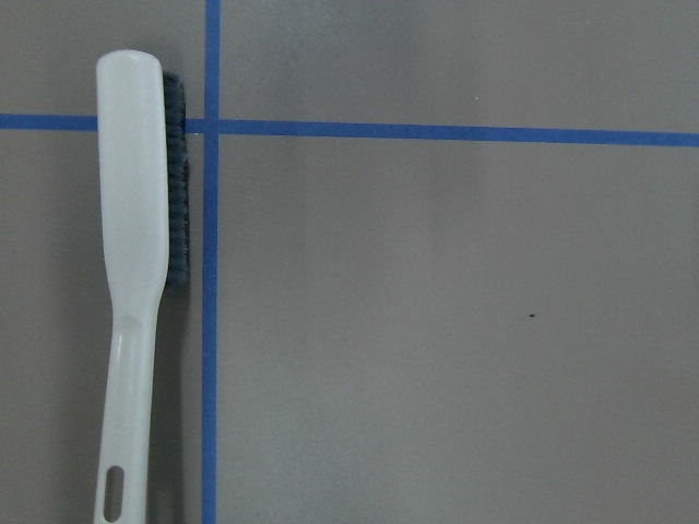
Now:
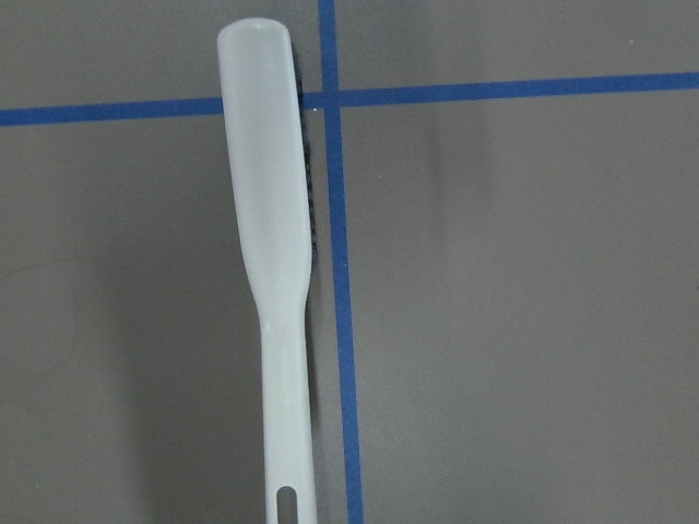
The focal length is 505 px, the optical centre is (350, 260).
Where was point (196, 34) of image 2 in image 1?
[93, 60]
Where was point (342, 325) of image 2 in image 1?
[207, 331]
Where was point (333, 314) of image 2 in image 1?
[200, 320]
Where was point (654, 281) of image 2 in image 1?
[493, 308]
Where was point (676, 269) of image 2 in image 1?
[513, 299]
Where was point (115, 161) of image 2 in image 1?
[9, 166]
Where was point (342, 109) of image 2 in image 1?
[220, 136]
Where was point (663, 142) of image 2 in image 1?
[504, 186]
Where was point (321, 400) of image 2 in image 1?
[184, 399]
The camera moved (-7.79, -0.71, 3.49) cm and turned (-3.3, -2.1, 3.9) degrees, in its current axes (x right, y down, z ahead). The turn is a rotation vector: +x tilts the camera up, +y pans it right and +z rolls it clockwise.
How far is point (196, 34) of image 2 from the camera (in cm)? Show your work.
Match in image 1: (93, 60)
Lens distortion: small
Without the rotation = (93, 60) rotated by (3.3, 2.1, -3.9) degrees = (96, 47)
Disparity in x = 96 - 196 = -100 px
Pixels from centre = 96 - 350 = -254 px
Depth = (focal length · move right - pixels from centre · move ahead) / disparity = (505 · (-7.79) - (-254) · 3.49) / (-100) = (-3933.95 - (-886.46)) / (-100) = -3047.49 / (-100) = 30.5 cm
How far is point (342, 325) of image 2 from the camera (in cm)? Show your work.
Match in image 1: (207, 331)
Lens distortion: small
Without the rotation = (207, 331) rotated by (3.3, 2.1, -3.9) degrees = (232, 310)
Disparity in x = 232 - 342 = -110 px
Pixels from centre = 232 - 350 = -118 px
Depth = (focal length · move right - pixels from centre · move ahead) / disparity = (505 · (-7.79) - (-118) · 3.49) / (-110) = (-3933.95 - (-411.82)) / (-110) = -3522.13 / (-110) = 32.0 cm
